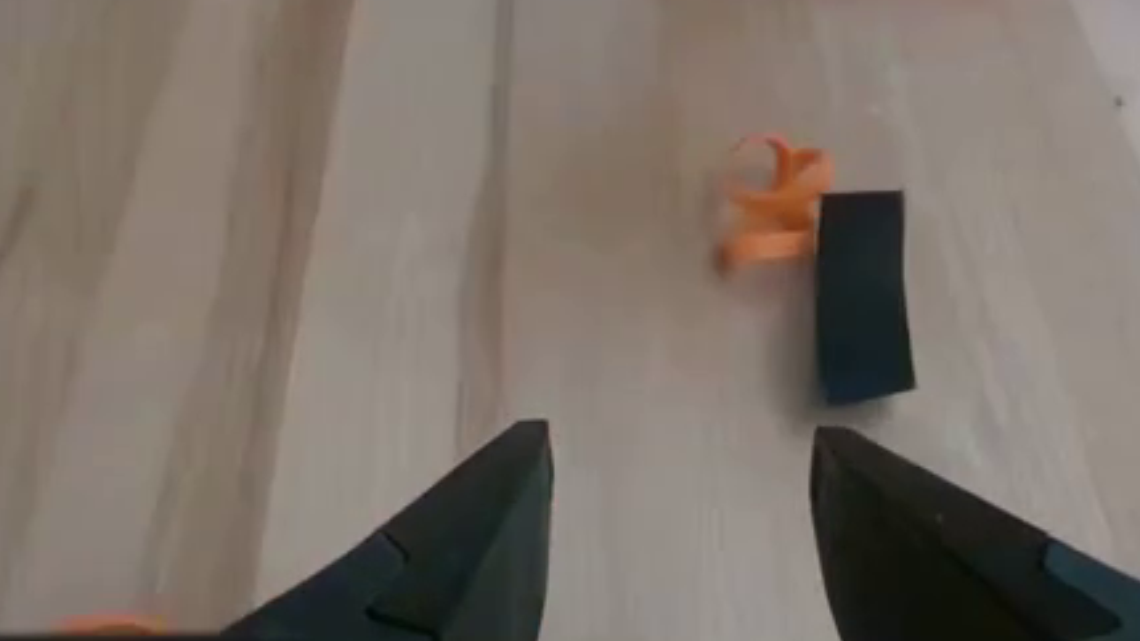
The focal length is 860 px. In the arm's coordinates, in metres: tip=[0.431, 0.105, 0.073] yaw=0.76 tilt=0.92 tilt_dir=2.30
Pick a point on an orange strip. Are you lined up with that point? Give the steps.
Orange strip: pixel (775, 226)
Going straight down, the gripper lands at: (640, 606)
Offset right in the image: about 0.035 m
Offset up in the image: about 0.094 m
Image right, in the arm's axes = (cos(yaw), sin(yaw)) = (cos(0.76), sin(0.76)) = (0.725, 0.689)
Image up, in the arm's axes = (-sin(yaw), cos(yaw)) = (-0.689, 0.725)
Move = offset right * image right + offset up * image up = 0.035 * (0.725, 0.689) + 0.094 * (-0.689, 0.725) = (-0.039, 0.092) m
New position = tip + move = (0.431, 0.105) + (-0.039, 0.092) = (0.392, 0.197) m
Length of the move = sqrt((-0.039)^2 + 0.092^2) = 0.100 m
Lined up (within 0.02 m)? 0.100 >= 0.02, so no
